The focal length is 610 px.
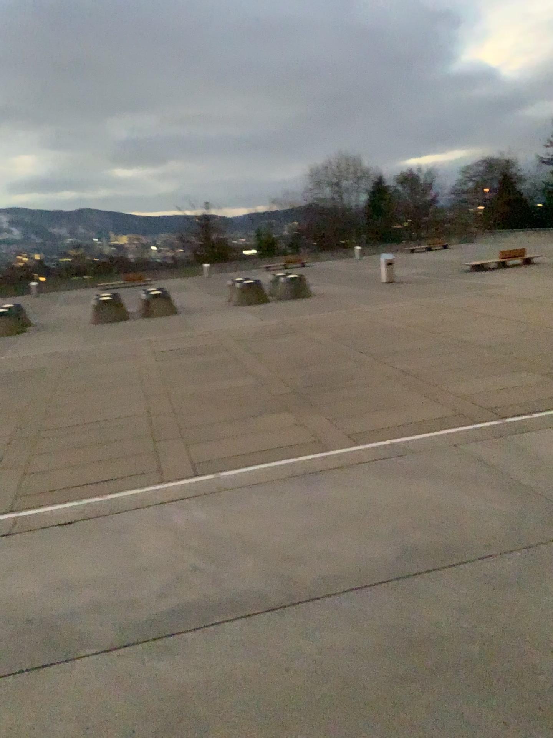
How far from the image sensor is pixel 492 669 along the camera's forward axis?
2.20m

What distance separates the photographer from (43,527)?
3748 millimetres

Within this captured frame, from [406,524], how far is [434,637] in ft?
3.11

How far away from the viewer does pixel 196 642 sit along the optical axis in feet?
8.23

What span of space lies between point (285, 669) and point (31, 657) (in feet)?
3.49

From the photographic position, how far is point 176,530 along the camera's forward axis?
140 inches

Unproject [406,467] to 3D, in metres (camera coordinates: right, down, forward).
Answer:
(0.88, 0.71, 4.13)

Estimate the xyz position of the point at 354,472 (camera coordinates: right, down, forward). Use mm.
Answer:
(536, 758, 4156)

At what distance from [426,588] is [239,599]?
2.75 ft

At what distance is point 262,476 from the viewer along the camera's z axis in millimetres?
4266

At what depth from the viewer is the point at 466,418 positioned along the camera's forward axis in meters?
4.90

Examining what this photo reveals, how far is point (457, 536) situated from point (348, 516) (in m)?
0.63

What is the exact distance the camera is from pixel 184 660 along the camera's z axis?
7.92ft

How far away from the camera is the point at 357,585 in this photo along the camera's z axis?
110 inches

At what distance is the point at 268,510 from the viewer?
369cm

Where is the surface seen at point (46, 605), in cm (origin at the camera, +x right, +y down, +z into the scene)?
(-108, 115, 289)

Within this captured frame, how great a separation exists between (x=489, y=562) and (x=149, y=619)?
1575mm
